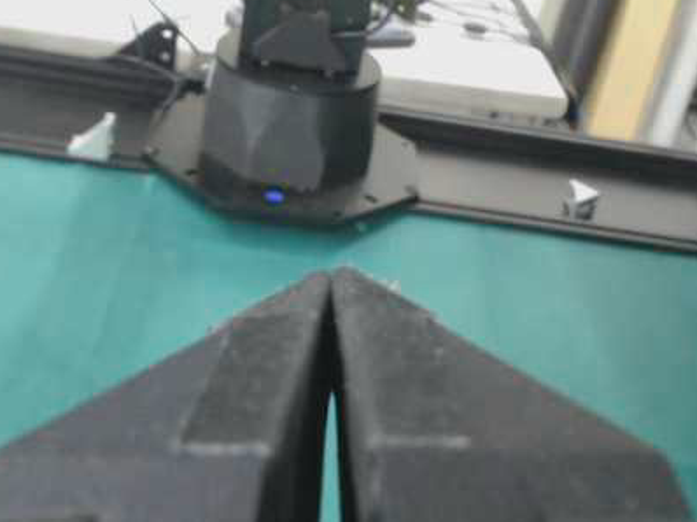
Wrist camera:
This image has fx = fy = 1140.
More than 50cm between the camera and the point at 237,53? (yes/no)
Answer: Yes
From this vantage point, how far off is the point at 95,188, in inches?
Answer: The camera is 29.4in from the point at 95,188.
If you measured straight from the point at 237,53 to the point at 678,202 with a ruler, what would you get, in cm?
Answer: Somewhere around 36.4cm.
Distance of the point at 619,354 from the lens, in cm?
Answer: Around 69.2cm.
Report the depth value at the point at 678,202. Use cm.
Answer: Somewhere near 88.3cm.
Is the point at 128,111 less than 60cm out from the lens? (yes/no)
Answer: No
